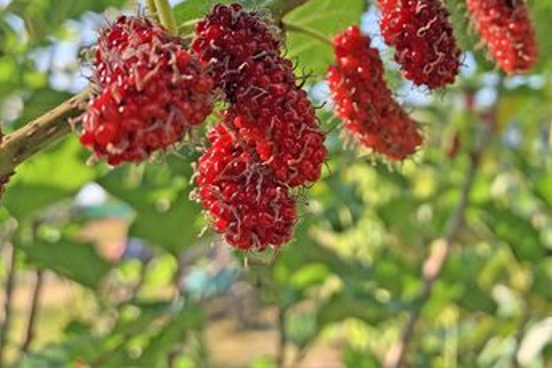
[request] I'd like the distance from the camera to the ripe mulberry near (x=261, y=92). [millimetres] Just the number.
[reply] 178
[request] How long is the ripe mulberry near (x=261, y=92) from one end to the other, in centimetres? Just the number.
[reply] 2.7
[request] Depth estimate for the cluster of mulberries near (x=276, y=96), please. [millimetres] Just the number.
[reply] 179
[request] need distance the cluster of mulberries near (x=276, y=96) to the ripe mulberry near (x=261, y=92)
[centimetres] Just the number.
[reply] 0.2
